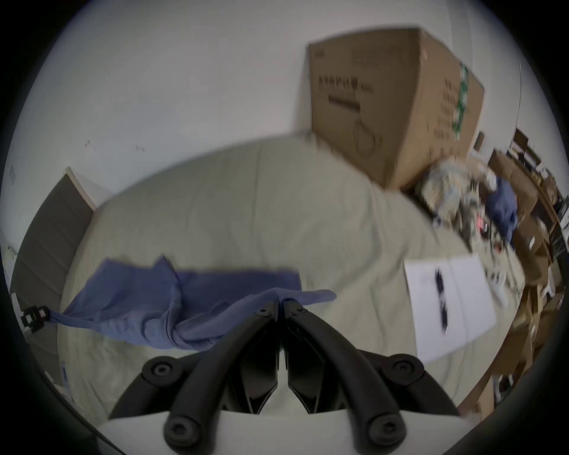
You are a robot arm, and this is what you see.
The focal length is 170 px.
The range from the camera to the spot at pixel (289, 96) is 65.4 cm.
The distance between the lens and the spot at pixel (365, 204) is 46.2 cm.
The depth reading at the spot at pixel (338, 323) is 26.9 cm.
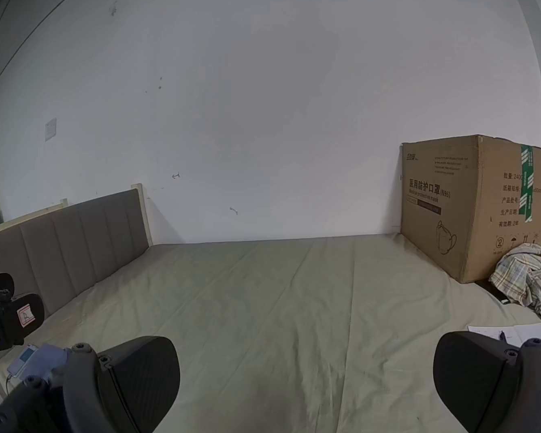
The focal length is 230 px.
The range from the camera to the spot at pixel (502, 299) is 41.1 cm.
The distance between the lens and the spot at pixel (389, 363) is 35.9 cm.
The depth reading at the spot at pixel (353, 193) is 114.3 cm.
